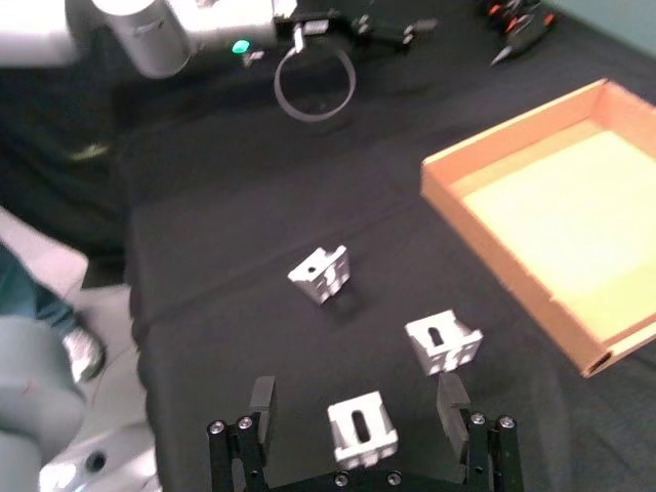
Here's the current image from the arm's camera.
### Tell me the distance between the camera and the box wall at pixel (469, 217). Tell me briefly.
Maybe 315mm.

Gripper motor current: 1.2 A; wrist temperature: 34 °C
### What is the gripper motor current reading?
1.2 A

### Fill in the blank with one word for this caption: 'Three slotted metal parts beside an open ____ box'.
Cardboard

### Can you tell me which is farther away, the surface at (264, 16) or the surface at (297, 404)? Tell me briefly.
The farther one is the surface at (264, 16).

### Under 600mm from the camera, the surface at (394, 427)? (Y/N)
Y

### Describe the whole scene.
A black gripper reaches over a table covered in dark cloth, where three silver metal parts lie near an open, empty cardboard box. Part of a white robot arm with a green light is at the top left, with a ring hanging near it. At the lower left, someone's shoe and trouser leg can be seen on a pale floor.

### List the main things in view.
Metal brackets, cardboard box, gripper, robot arm, black cloth, a shoe

